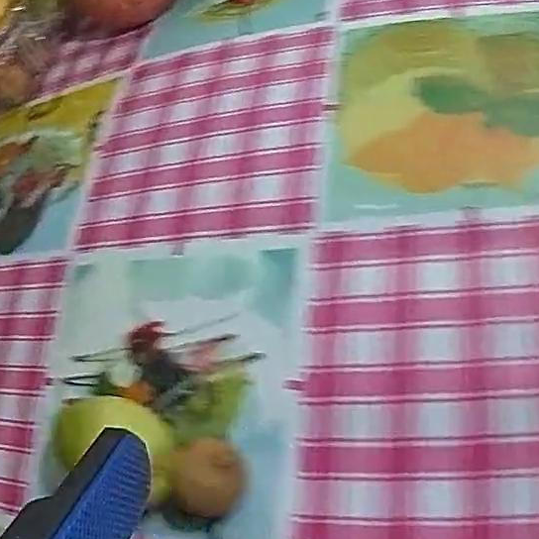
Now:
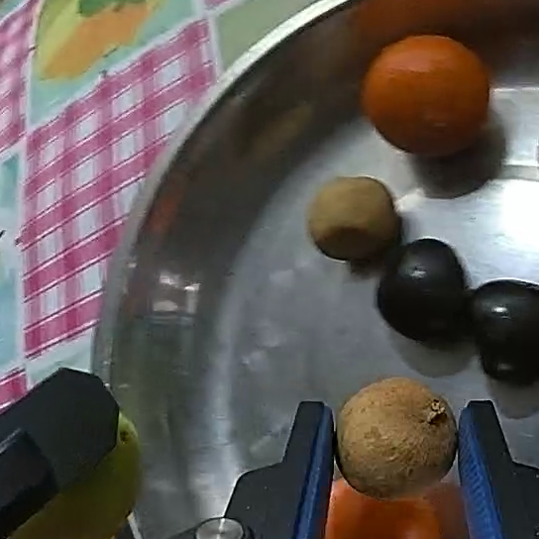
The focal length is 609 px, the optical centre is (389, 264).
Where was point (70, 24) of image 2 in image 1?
[403, 107]
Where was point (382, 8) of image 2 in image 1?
out of view
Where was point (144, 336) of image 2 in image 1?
out of view
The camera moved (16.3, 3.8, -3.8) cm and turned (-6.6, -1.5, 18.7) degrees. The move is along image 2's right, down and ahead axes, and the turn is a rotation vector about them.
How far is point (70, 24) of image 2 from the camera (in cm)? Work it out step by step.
Match in image 1: (403, 107)
Lens distortion: too large to triangulate
Estimated depth ≈ 28.8 cm
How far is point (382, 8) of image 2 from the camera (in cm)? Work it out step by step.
Match in image 1: out of view, so can't triangulate
Estimated depth ≈ 17.8 cm
